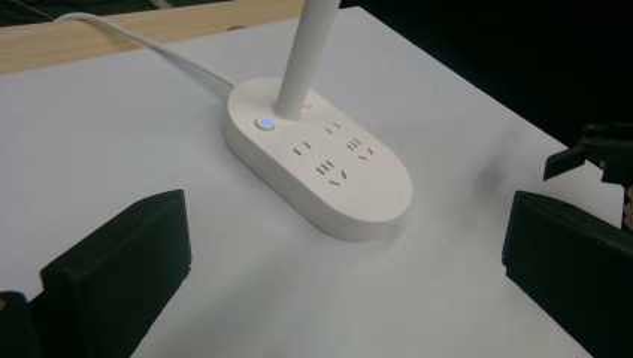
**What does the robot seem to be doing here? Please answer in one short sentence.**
The gripper seems to be reaching toward a white lamp-like base with built-in sockets, perhaps to press or plug in something.

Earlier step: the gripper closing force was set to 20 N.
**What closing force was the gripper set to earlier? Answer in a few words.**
It was 20 N.

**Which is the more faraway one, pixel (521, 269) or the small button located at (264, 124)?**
small button located at (264, 124)

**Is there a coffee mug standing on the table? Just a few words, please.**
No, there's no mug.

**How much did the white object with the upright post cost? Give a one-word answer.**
Unknown

